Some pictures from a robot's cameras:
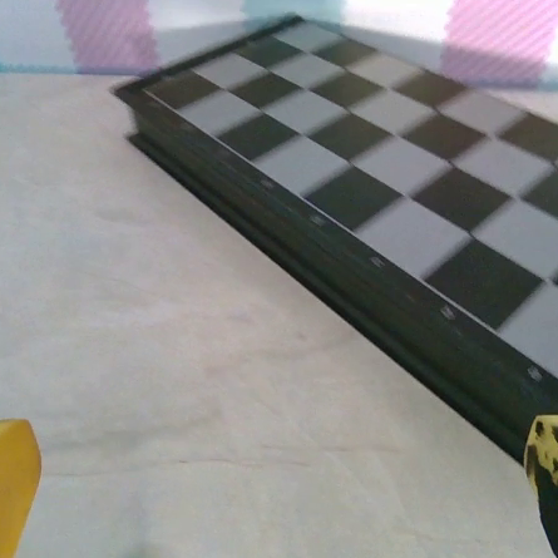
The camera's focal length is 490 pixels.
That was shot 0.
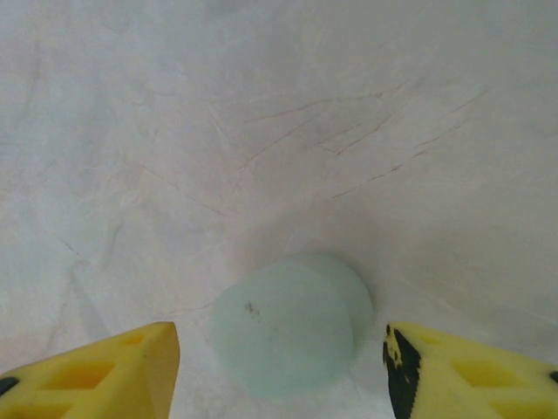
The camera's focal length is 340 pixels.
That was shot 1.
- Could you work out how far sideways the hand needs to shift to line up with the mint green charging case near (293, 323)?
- Right: 0.4 centimetres.
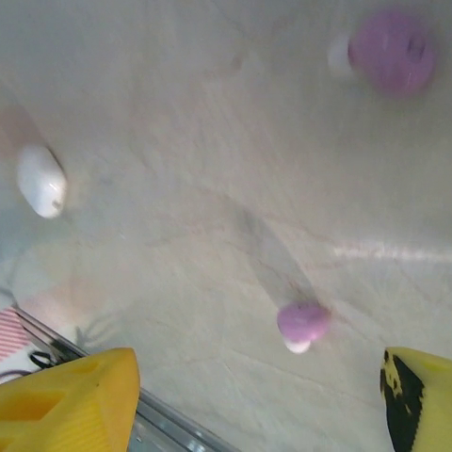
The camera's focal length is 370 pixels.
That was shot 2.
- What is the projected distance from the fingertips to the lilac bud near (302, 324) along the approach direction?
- About 4.8 centimetres.
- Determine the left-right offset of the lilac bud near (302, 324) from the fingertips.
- Right: 1.8 centimetres.
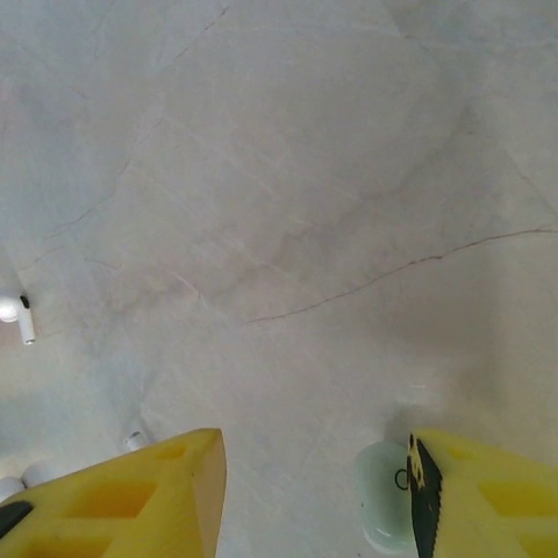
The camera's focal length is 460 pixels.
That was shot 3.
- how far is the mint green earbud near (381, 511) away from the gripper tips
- About 2.4 centimetres.
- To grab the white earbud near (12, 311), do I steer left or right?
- Left.
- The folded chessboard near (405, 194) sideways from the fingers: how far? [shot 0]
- Right: 6.8 centimetres.
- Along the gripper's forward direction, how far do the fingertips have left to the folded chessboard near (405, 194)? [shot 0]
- About 18.3 centimetres.
